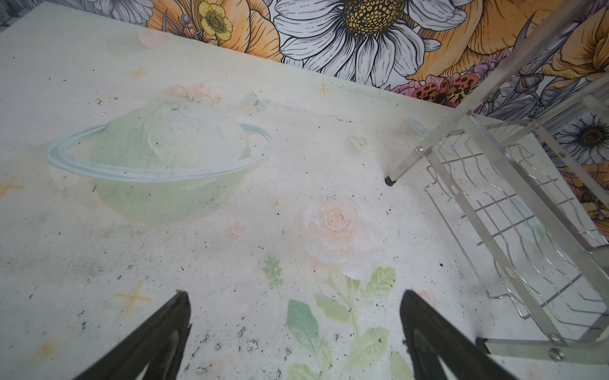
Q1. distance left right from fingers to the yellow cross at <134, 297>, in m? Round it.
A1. Left: 0.16 metres.

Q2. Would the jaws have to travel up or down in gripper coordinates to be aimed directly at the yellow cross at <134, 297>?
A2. Down.

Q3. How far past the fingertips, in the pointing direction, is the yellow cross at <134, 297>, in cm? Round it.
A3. 8 centimetres.

